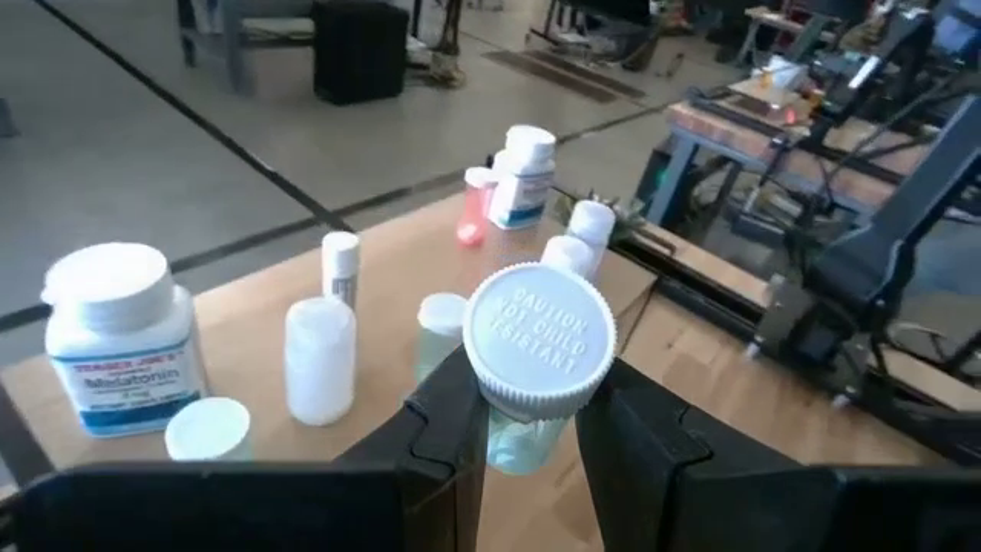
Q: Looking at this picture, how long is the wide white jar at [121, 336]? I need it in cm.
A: Looks like 8.8 cm.
